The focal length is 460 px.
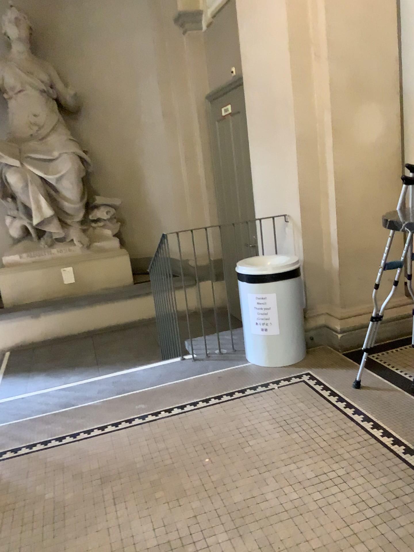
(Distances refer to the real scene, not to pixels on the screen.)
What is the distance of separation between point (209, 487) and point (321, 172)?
2211mm

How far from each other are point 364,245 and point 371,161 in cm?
59

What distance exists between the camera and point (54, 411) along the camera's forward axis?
2.95m

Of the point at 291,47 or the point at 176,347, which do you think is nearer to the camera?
the point at 291,47

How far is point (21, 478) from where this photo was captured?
232 centimetres

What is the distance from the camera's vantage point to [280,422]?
2.53 m

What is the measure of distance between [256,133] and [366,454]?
2504 mm

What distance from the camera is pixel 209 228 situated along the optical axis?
3459 mm

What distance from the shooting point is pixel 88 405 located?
117 inches

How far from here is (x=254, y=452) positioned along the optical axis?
2289 mm

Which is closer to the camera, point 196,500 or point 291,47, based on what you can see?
point 196,500

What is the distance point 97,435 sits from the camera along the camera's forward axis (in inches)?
104

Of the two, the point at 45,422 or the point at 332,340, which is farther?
the point at 332,340

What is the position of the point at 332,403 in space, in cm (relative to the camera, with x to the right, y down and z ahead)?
(71, 74, 265)

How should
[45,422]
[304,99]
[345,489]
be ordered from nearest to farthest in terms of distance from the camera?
[345,489], [45,422], [304,99]

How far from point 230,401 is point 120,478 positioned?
86 centimetres

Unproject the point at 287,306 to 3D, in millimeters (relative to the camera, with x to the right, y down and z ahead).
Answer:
(542, 218, 3164)

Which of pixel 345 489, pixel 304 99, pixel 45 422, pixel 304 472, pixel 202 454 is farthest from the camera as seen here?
pixel 304 99

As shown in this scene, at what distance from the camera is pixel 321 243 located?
11.1 ft

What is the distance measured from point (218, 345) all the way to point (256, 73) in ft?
7.04

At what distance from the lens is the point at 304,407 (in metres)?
2.65

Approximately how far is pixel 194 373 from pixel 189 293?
584mm

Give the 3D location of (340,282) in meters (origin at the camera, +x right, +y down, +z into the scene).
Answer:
(0.97, 0.06, 3.36)
